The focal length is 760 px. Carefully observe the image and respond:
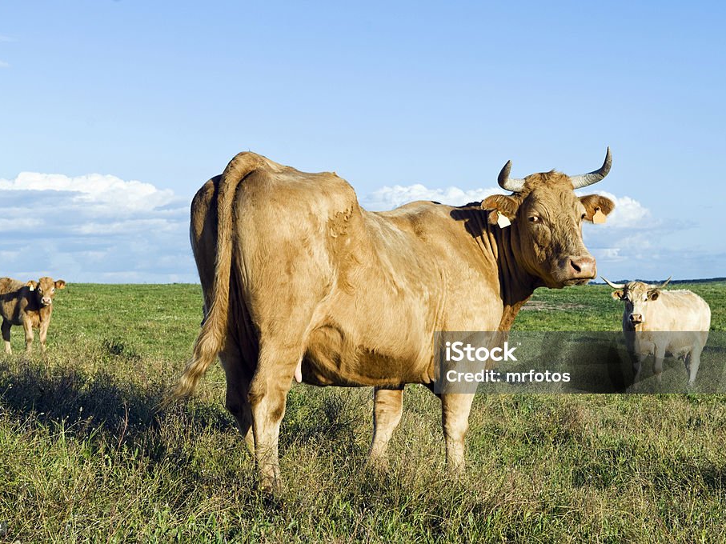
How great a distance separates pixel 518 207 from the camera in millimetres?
6485

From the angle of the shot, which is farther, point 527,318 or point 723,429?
point 527,318

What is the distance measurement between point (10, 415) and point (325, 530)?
271 cm

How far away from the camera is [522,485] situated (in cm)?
464

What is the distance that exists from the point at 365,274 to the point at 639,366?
957cm

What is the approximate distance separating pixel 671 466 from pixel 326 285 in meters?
3.60

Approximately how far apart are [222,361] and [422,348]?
4.74 ft

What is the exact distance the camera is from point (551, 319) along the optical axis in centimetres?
2472

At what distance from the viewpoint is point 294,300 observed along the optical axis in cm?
443

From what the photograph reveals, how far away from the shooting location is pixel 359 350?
16.1ft

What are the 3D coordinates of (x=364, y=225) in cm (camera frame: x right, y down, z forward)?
(1, -30, 491)

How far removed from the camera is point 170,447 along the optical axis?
16.7 feet

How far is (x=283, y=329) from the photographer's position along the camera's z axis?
4.43 metres

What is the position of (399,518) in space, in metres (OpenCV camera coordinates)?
(0.20, 1.35, 4.18)

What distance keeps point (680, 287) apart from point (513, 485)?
169 ft

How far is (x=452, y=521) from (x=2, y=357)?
7.52 metres

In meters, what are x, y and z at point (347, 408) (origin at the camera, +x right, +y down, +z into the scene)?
(-0.15, 1.32, 7.35)

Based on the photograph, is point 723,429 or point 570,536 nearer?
point 570,536

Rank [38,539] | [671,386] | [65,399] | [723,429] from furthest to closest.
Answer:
[671,386] > [723,429] > [65,399] > [38,539]

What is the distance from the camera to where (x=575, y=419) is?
7.88 meters

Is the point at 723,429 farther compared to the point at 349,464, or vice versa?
the point at 723,429

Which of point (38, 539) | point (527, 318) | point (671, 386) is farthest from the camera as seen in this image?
point (527, 318)

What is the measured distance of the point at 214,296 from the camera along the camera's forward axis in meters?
4.53
